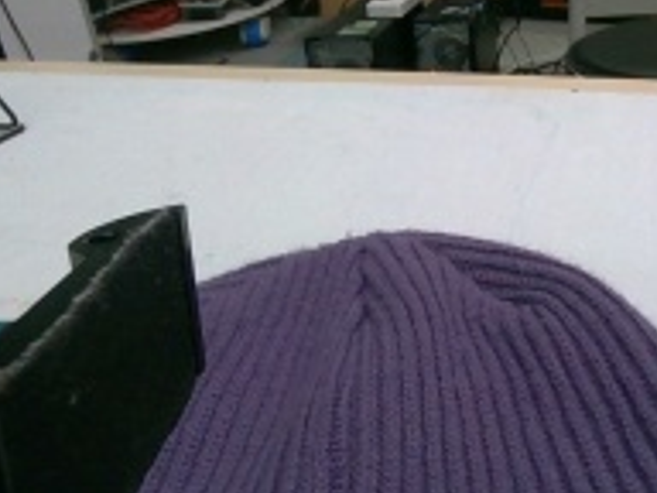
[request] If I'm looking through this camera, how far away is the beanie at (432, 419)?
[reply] roughly 18.6 centimetres
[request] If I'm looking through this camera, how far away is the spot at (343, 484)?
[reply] roughly 17.4 centimetres
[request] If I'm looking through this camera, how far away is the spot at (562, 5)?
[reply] roughly 275.8 centimetres
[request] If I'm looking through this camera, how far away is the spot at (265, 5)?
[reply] roughly 306.5 centimetres
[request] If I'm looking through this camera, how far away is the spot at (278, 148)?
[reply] roughly 39.0 centimetres
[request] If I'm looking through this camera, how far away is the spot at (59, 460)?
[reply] roughly 7.4 centimetres
